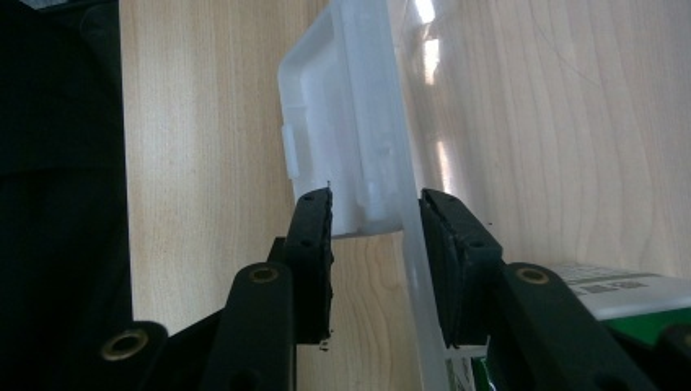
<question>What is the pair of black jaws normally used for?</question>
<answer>They are used to grip and hold things.</answer>
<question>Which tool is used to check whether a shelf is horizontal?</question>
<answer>A spirit level</answer>
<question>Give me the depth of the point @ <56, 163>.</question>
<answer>0.221 m</answer>
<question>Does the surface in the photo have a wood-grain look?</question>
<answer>Yes, it does.</answer>
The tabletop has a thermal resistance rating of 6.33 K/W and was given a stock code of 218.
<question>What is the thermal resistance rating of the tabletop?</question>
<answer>6.33 K/W</answer>
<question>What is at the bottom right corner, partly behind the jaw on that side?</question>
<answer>It is a green and white package with printing on it.</answer>
